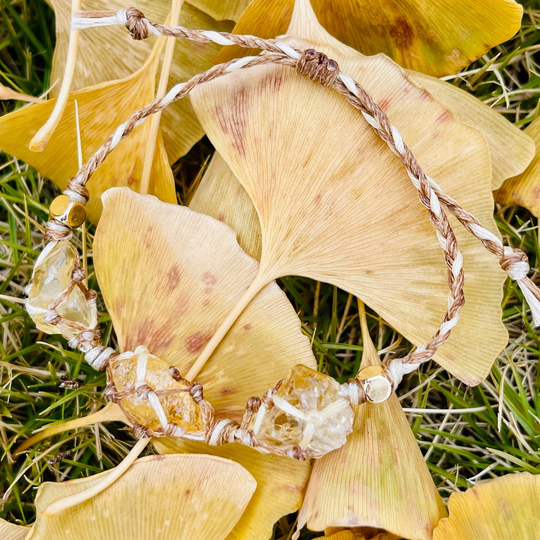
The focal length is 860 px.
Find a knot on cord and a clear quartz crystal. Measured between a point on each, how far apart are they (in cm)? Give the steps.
Knot on cord: pixel (317, 67), depth ≈ 13.1 cm
Clear quartz crystal: pixel (312, 411), depth ≈ 13.0 cm
Gap in the image plane ≈ 5.2 cm
Depth gap = 13.1 − 13.0 = 0.1 cm
Straight-line distance = √(gap in the image plane² + depth gap²) = √(5.2² + 0.1²) = 5.2 cm
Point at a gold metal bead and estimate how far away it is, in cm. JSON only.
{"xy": [375, 383], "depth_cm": 13.1}
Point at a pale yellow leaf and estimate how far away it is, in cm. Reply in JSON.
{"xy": [362, 193], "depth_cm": 13.6}
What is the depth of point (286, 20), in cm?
14.4
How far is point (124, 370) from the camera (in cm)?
13.4
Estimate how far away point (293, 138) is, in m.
0.137
